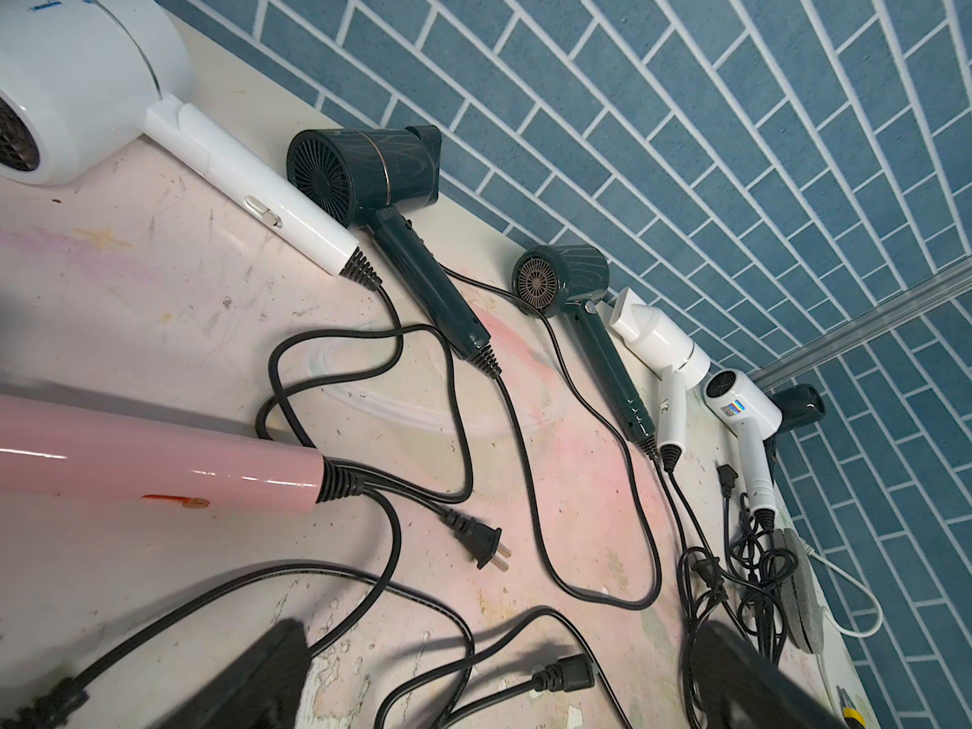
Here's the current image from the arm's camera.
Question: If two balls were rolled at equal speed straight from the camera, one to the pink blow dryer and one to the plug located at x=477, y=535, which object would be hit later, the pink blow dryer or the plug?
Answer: The plug

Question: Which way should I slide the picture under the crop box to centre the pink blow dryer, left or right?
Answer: Right

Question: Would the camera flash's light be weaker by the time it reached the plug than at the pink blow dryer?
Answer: Yes

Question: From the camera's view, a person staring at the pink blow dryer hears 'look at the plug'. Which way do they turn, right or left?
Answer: Right

